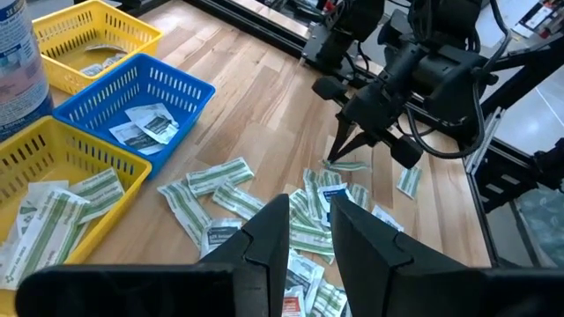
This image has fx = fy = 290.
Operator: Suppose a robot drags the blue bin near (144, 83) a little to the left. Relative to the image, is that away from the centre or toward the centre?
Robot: away from the centre
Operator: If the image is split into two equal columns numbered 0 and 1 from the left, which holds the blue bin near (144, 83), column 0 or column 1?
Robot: column 0
